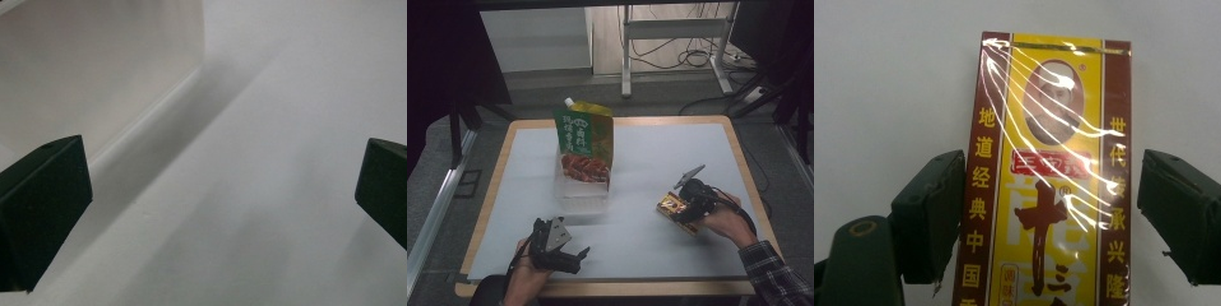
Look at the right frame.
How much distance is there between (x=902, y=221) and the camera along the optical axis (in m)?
0.065

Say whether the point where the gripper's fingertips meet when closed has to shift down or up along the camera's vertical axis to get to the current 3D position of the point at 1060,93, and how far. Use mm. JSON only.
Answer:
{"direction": "up", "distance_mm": 28}

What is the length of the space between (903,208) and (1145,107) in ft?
0.362

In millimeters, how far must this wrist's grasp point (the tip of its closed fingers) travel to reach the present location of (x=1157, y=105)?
60

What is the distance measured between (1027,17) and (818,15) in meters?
0.105

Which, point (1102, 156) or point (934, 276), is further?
point (1102, 156)

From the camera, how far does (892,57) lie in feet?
0.454

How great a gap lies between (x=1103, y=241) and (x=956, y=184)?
5.2cm

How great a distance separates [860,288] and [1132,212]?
10.4 cm

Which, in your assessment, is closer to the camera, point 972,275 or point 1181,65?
point 972,275

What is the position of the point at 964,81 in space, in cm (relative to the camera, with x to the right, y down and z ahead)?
(-2.5, -3.5, 13.6)

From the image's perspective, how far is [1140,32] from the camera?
0.132 m

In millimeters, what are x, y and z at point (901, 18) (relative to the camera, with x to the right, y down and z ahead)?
(-58, -68, 141)

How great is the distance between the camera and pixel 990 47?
10.4cm

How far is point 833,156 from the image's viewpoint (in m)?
0.132

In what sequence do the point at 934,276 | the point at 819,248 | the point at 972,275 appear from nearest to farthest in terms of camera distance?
the point at 934,276 → the point at 972,275 → the point at 819,248

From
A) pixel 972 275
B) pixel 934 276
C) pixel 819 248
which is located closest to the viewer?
pixel 934 276

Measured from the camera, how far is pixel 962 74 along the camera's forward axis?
136mm

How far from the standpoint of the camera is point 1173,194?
0.074m

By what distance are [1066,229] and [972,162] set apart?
1.38 inches

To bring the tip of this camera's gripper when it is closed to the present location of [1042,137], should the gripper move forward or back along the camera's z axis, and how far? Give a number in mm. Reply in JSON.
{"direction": "back", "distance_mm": 26}

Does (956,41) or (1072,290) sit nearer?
(1072,290)

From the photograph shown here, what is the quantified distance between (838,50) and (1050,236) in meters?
0.136

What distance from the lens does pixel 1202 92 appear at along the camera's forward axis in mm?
126

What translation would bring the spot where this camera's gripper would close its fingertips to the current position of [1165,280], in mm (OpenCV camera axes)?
(49, 47, 1)

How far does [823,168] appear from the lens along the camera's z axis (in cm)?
13.1

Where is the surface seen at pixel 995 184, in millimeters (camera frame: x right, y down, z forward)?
(-7, 9, 85)
